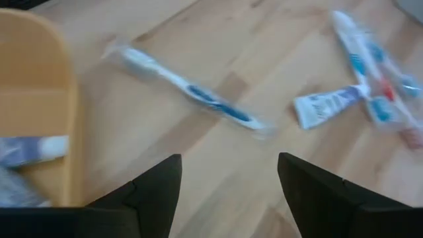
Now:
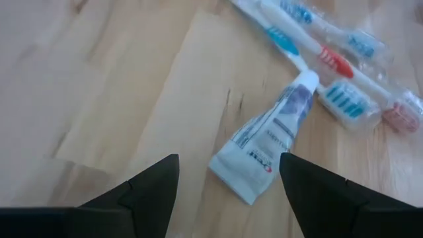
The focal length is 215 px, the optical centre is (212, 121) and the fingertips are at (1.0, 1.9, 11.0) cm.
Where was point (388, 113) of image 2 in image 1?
[407, 131]
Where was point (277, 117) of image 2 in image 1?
[336, 95]
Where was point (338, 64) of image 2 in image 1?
[387, 90]
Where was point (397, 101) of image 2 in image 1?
[417, 127]
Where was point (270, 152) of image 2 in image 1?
[324, 110]
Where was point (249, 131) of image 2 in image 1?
[318, 96]
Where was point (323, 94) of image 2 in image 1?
[368, 101]
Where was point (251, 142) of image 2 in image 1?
[317, 101]
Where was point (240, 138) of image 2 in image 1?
[311, 97]
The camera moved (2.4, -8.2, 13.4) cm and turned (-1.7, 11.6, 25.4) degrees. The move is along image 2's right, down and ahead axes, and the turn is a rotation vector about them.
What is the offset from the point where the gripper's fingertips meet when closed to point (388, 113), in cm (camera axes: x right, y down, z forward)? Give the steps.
Match in image 1: (407, 131)
Lens distortion: small
Corrected for the turn = (407, 131) rotated by (1.7, -11.6, -25.4) degrees = (328, 59)
Parallax in x = 328 - 388 = -60 px
Pixels from centre = 328 - 212 = 116 px
Depth = (focal length × move right - pixels from centre × move ahead) / parallax = (215 × 2.4 - 116 × 13.4) / (-60) = (516 - 1554.4) / (-60) = -1038.4 / (-60) = 17.3 cm
Right of the camera ≈ 14.4 cm
Down from the camera ≈ -0.6 cm
From the fingertips = (right, down, depth) - fingertips = (14.4, -0.6, 17.3) - (1.0, 1.9, 11.0) = (13.4, -2.5, 6.3) cm
Would closing now pinch that exact spot? no
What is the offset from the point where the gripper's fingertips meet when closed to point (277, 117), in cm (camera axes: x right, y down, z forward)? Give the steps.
Match in image 1: (336, 95)
Lens distortion: small
Corrected for the turn = (336, 95) rotated by (1.7, -11.6, -25.4) degrees = (263, 53)
Parallax in y = 53 - 117 = -64 px
Pixels from centre = 53 - 121 = -68 px
Depth = (focal length × move down - pixels from centre × move ahead) / parallax = (215 × (-8.2) - (-68) × 13.4) / (-64) = (-1763 - (-911.2)) / (-64) = -851.8 / (-64) = 13.3 cm
Right of the camera = (x - centre x) × depth / focal length = (277 - 212) × 13.3 / 215 = 4.0 cm
Down from the camera = (y - centre y) × depth / focal length = (117 - 121) × 13.3 / 215 = -0.2 cm
From the fingertips = (right, down, depth) - fingertips = (4.0, -0.2, 13.3) - (1.0, 1.9, 11.0) = (3.0, -2.1, 2.3) cm
Would closing now pinch that exact spot? no
